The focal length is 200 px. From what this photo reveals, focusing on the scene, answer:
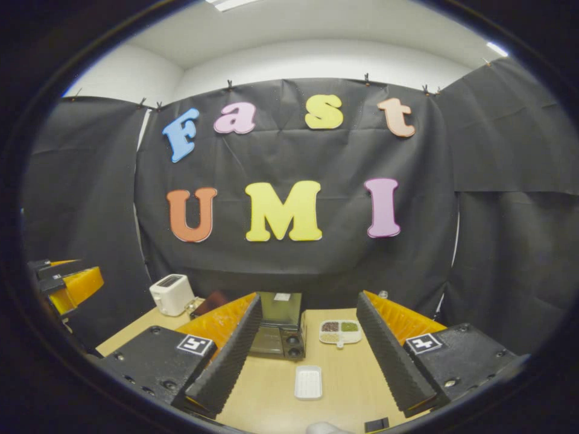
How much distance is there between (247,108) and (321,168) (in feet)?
1.81

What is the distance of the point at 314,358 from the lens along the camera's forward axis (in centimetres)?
47.2

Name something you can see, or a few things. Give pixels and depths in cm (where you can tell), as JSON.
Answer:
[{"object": "white ribbed tray", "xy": [309, 382]}, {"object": "white divided dish", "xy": [340, 331], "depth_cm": 60.6}, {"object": "oven", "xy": [278, 331], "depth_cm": 44.4}]

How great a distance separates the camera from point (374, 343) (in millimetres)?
87

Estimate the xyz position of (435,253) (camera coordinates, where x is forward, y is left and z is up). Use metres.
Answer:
(0.761, -0.746, -0.210)

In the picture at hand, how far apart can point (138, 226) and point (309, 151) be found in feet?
3.72

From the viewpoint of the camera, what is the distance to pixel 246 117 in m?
0.86

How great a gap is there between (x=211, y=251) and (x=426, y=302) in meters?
1.22

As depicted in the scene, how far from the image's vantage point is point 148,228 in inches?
36.62

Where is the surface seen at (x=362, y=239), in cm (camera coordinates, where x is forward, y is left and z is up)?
(80.7, -32.2, -11.1)

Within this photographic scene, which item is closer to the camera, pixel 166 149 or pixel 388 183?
pixel 388 183

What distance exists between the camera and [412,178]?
29.54 inches

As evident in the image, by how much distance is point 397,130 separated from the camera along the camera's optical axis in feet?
2.46

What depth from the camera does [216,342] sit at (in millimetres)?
77

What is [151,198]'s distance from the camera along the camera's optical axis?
918 mm

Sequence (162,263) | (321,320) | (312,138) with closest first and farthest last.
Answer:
(321,320) < (312,138) < (162,263)

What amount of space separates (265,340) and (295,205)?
2.038 feet
